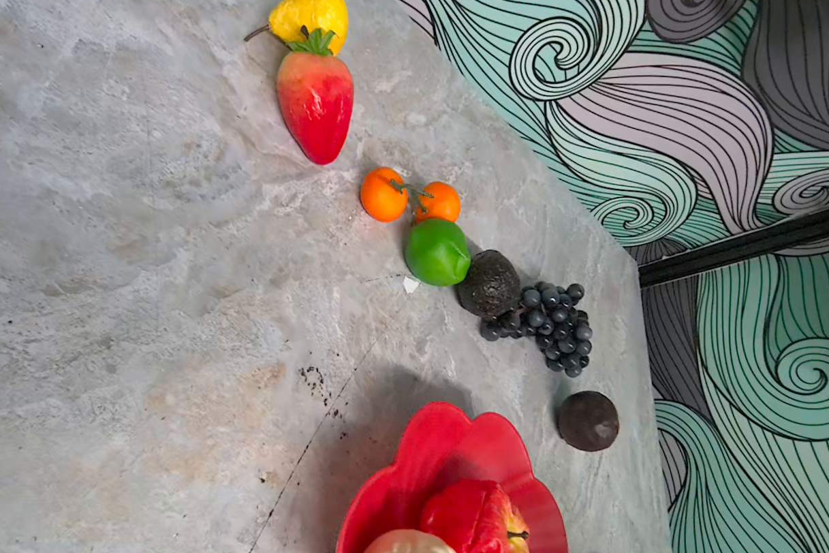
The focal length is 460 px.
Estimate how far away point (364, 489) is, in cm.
26.3
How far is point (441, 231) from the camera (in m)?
0.389
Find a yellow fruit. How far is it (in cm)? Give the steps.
Pixel: (313, 7)
Edges: (280, 1), (348, 19)
Size in pixels = sqrt((348 - 280)**2 + (19 - 1)**2) = 70 px
Physical size ~ 5.3 cm
Depth = focal length * physical size / size in pixels = 460 * 5.3 / 70 = 34.8 cm
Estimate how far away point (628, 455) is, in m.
0.628
